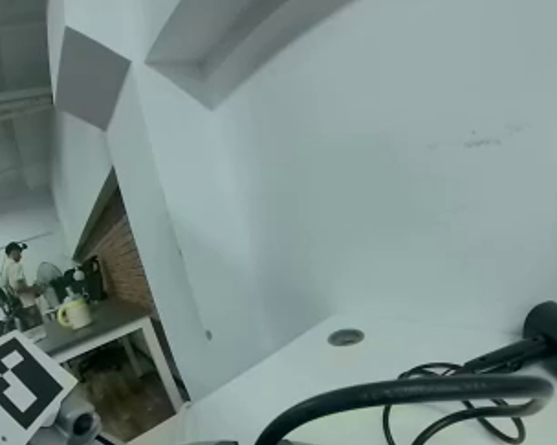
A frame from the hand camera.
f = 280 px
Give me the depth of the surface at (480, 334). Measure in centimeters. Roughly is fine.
37 centimeters
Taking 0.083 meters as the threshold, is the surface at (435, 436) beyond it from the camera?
yep
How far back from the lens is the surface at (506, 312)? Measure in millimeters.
348 millimeters
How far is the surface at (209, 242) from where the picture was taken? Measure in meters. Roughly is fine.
0.72 meters
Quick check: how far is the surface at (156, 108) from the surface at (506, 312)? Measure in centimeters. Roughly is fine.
85 centimeters
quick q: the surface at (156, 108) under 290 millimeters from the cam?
nope
